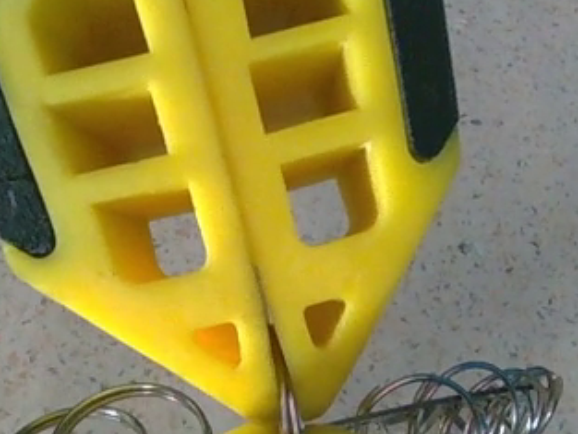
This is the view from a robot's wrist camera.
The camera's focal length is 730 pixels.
How far away does the surface at <508, 283> sit from the point where this was shot (inches)? Use a full sentence.
The camera's distance to the surface at <508, 283> comes out to 11.9 inches.
What distance separates the surface at <364, 211> from the surface at <508, 283> (inches)? Use a full sentence.
The segment joining the surface at <364, 211> and the surface at <508, 283> has a length of 9.3 inches.
Camera-wise, the surface at <364, 211> or the surface at <551, 202>, which is closer? Use a full sentence.
Between the surface at <364, 211> and the surface at <551, 202>, the one more in the foreground is the surface at <364, 211>.
Is distance camera to the surface at <292, 407> smaller than 1.8 inches? Return a boolean.
False
distance from camera to the surface at <215, 102> (inches)? Use a full sentence.
From the lens, the surface at <215, 102> is about 3.0 inches away.
In this picture, how far from the camera is the surface at <71, 207> (inches)? Use a full sentence.
The camera is separated from the surface at <71, 207> by 3.0 inches.
